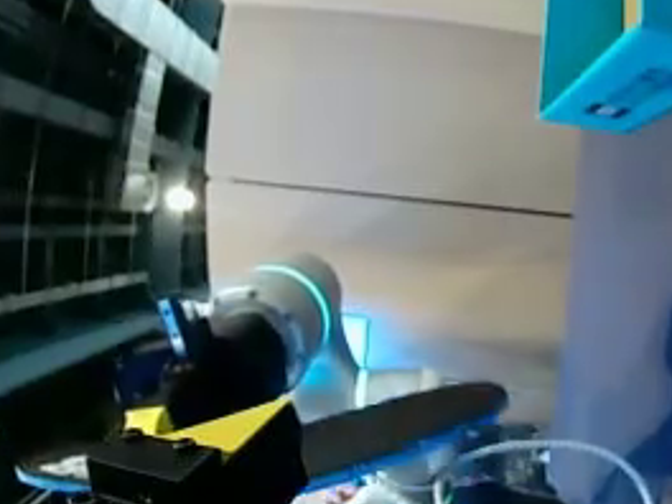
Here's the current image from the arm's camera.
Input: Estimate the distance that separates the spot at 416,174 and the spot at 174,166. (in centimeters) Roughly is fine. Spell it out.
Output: five hundred forty-two centimetres
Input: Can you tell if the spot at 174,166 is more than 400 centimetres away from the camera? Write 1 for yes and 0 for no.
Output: 1
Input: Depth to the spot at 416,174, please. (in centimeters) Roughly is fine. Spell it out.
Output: one hundred ninety-six centimetres
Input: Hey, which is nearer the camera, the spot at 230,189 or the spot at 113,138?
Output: the spot at 230,189
